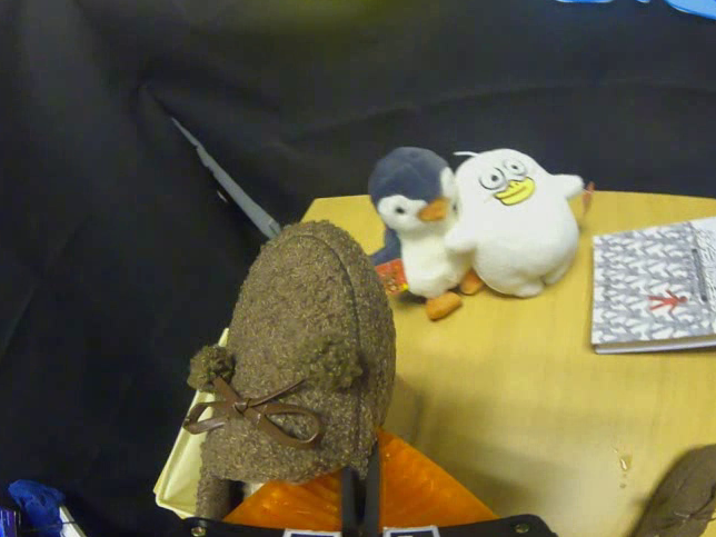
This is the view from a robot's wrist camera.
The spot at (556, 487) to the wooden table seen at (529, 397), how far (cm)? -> 13 cm
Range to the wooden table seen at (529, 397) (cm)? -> 36 cm
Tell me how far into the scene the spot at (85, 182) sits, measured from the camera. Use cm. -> 68 cm
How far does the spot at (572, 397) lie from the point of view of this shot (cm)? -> 34 cm
